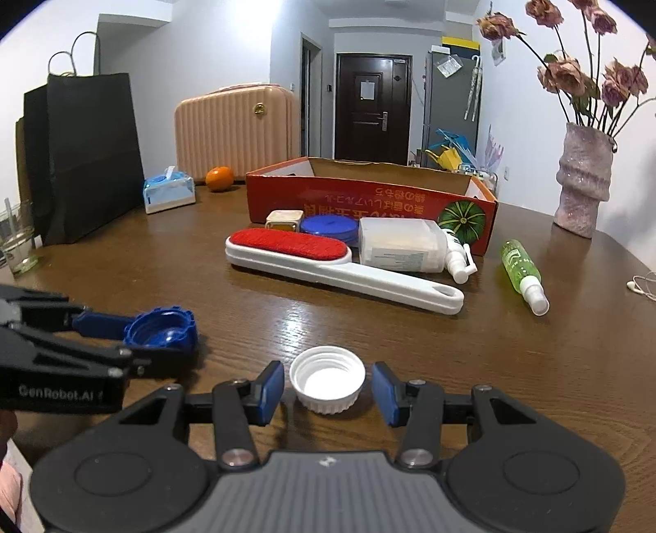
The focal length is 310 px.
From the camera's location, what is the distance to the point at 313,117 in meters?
3.703

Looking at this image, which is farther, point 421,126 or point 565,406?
point 421,126

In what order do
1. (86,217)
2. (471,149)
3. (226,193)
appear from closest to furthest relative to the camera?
(86,217) < (226,193) < (471,149)

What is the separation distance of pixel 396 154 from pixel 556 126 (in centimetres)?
384.1

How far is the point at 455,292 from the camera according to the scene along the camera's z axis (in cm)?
23.8

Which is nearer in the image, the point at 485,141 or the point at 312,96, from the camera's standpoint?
the point at 485,141

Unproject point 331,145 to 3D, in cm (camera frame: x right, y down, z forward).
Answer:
(5.1, -240.4, 453.1)

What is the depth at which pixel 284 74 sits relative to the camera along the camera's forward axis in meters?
2.582

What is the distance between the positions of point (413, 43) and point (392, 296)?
5.064 m

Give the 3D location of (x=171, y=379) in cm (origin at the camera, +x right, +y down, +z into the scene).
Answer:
(-10.0, 5.5, 17.1)

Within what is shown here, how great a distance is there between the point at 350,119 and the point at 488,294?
4.896 meters

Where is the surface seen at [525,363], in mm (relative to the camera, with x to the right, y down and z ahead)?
(145, 51, 188)

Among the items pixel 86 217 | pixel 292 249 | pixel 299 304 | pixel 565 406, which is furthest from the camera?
pixel 86 217

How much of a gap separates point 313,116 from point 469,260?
420.3 cm

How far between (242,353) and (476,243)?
0.297 metres

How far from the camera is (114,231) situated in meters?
0.432

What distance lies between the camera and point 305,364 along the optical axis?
170 mm

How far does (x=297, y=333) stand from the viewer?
218mm

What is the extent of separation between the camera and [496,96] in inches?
68.96

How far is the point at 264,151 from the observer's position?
0.624m

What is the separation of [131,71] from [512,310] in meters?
4.465

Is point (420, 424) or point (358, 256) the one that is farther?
point (358, 256)

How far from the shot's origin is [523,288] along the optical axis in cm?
24.7
